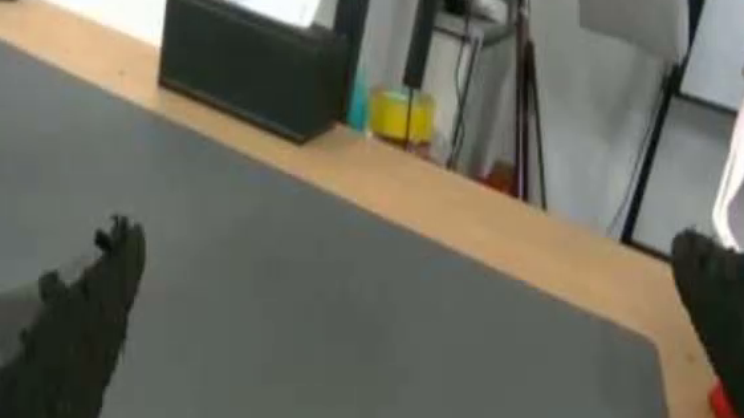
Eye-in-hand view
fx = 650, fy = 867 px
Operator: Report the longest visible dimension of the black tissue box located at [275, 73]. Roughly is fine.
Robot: Roughly 24 cm.
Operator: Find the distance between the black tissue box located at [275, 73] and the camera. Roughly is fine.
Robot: Roughly 77 cm.
